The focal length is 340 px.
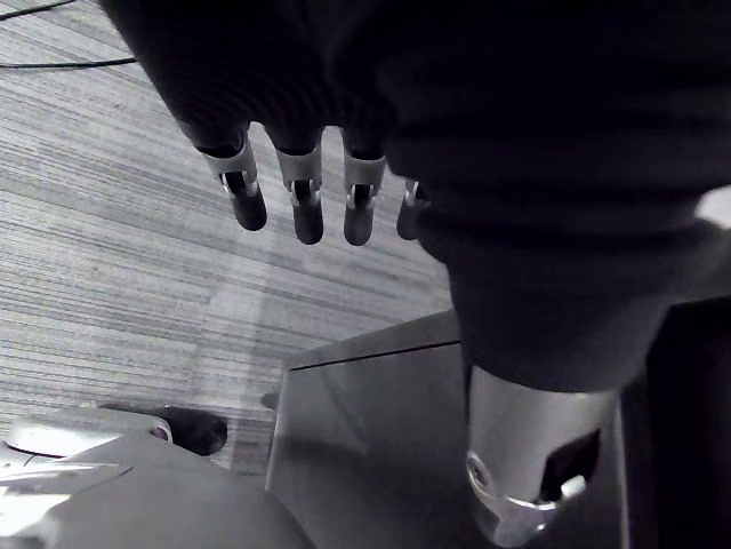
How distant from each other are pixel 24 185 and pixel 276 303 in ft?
1.468

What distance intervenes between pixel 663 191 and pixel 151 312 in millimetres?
710

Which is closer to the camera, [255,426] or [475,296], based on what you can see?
[475,296]

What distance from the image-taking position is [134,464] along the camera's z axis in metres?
0.216

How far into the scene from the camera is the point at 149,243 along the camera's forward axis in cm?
62.7

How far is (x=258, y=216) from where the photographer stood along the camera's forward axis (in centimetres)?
17.5

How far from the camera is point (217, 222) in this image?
67.8cm

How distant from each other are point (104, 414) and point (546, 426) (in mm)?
662

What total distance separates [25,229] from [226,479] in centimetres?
62.1

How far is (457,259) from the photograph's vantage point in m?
0.062

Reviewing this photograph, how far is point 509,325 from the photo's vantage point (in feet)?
0.203

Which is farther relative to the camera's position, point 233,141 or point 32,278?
point 32,278

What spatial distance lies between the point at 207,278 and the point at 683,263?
27.60 inches

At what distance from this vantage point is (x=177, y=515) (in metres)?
0.167

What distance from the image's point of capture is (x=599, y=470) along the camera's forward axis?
0.082 m

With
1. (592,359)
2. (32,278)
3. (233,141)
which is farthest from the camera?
(32,278)

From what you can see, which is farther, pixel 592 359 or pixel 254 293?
pixel 254 293

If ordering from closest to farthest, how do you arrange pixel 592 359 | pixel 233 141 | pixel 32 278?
pixel 592 359 → pixel 233 141 → pixel 32 278

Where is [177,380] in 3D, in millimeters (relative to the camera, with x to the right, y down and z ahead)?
(-342, 163, 608)

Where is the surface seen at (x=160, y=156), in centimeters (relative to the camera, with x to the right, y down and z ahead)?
(-40.6, -24.8, 66.2)

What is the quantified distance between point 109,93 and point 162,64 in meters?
0.801

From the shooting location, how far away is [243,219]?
173 millimetres

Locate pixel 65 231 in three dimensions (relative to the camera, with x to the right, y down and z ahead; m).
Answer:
(-0.515, -0.092, 0.581)
